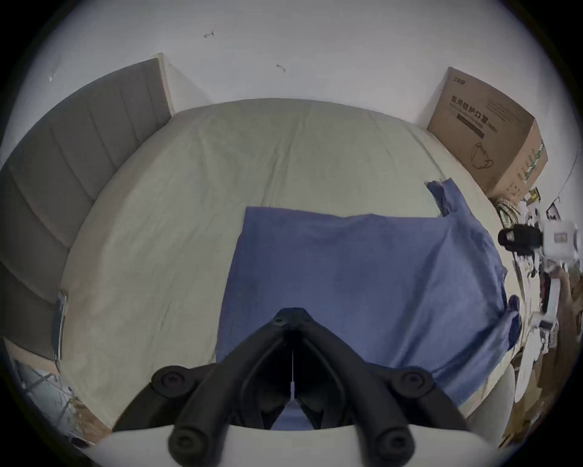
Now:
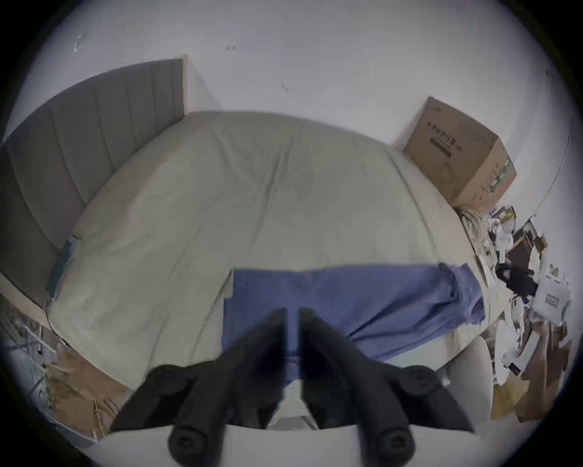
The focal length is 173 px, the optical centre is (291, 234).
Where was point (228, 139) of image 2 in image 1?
[212, 139]
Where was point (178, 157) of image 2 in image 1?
[151, 176]
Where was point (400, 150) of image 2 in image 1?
[424, 128]
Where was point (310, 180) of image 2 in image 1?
[322, 189]
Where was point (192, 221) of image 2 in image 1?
[160, 282]
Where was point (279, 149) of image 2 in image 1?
[277, 144]
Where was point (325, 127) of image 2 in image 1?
[335, 107]
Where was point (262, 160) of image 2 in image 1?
[253, 165]
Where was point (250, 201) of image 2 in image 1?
[232, 242]
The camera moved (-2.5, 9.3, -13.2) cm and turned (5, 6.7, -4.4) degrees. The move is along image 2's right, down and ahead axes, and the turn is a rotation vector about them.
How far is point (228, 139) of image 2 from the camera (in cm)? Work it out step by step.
Same point in image 1: (212, 139)
Lens distortion: too large to triangulate
Depth ≈ 53.8 cm
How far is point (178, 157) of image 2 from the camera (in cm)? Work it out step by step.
Same point in image 1: (151, 176)
Lens distortion: too large to triangulate
Depth ≈ 42.7 cm
